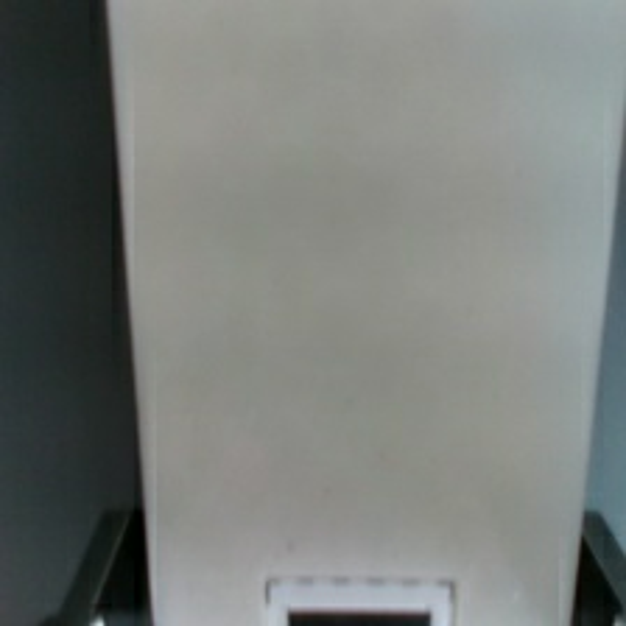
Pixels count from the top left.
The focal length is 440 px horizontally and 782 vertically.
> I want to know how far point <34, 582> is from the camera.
It's roughly 135 mm from the lens.
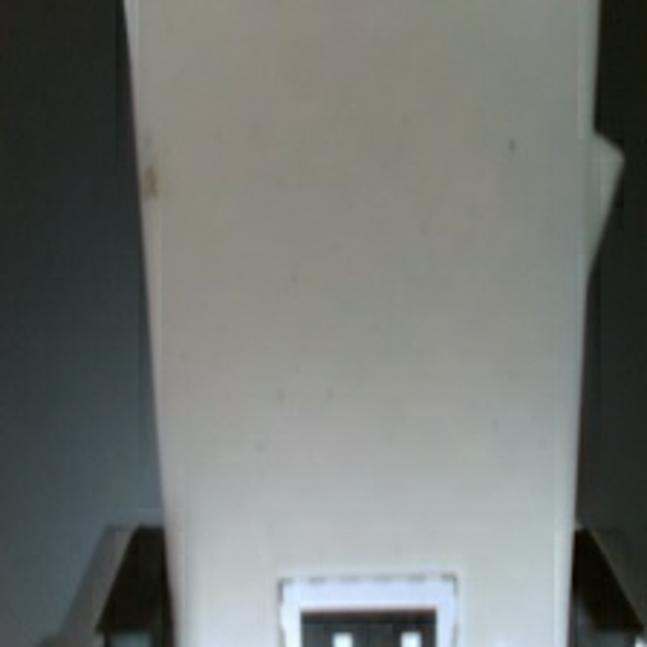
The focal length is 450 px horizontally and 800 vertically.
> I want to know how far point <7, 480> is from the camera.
It's roughly 242 mm from the lens.
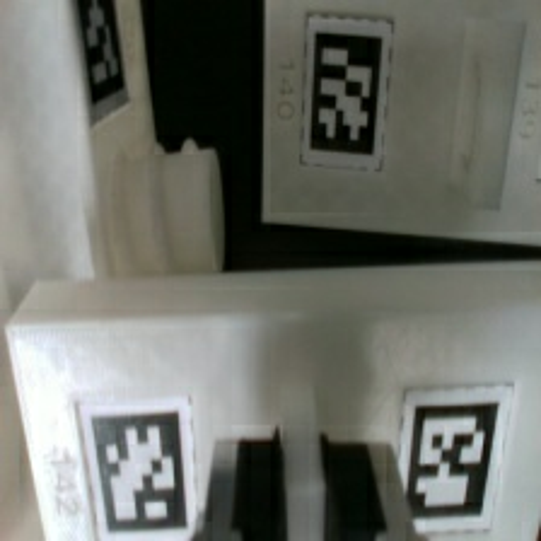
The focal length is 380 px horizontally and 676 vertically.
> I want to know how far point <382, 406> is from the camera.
It's roughly 81 mm from the lens.
